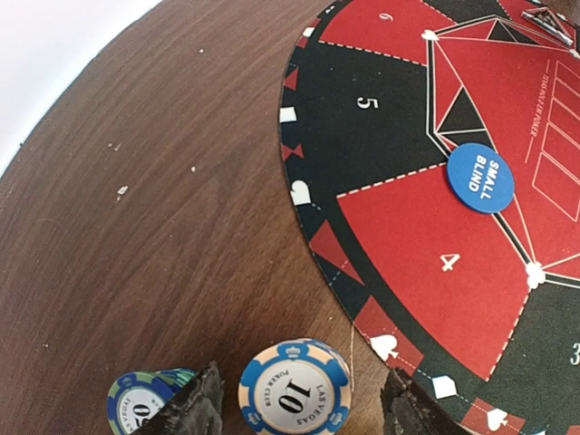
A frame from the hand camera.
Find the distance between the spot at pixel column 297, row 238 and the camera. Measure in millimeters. 167 millimeters
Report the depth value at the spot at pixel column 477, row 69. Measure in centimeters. 20 centimeters
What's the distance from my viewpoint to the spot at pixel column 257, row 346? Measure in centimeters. 15 centimeters
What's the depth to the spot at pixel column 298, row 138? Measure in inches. 7 inches
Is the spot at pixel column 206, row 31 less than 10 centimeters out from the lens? No
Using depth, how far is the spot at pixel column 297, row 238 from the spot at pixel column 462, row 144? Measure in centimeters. 12 centimeters
